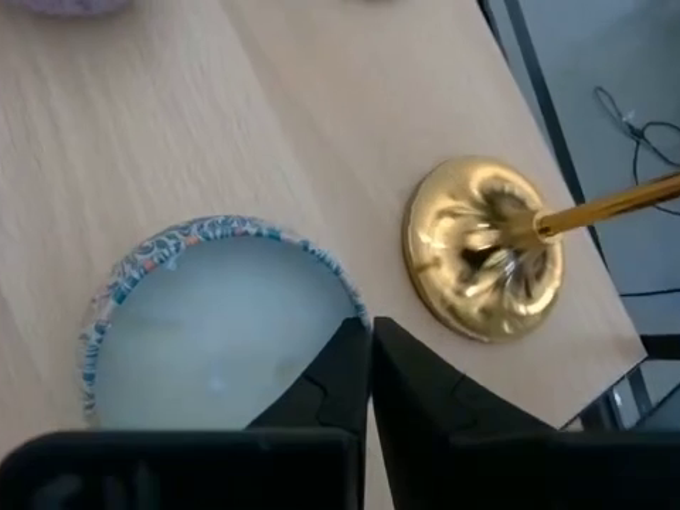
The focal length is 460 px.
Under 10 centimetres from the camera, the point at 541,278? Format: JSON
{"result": false}

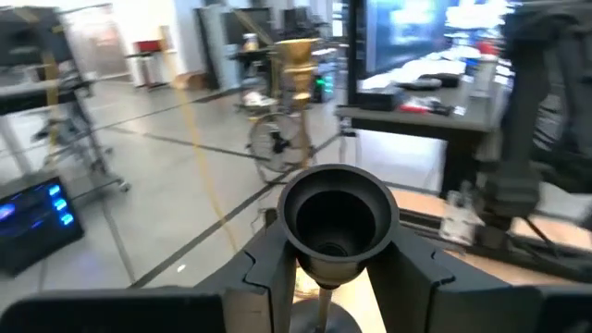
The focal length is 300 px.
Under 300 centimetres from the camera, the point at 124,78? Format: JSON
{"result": false}

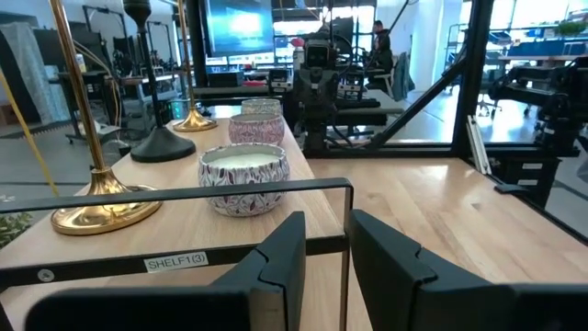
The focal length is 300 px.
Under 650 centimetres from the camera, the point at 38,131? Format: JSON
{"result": true}

